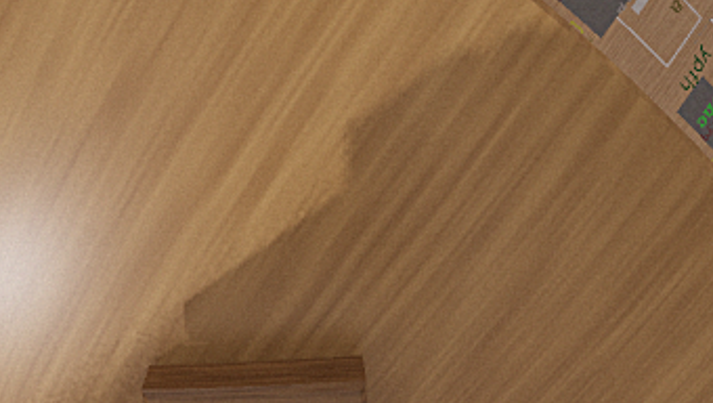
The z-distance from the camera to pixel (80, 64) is 130 millimetres.
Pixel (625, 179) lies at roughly 150 millimetres from the camera.
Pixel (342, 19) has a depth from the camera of 132 millimetres.
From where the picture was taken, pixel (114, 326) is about 152 millimetres away.
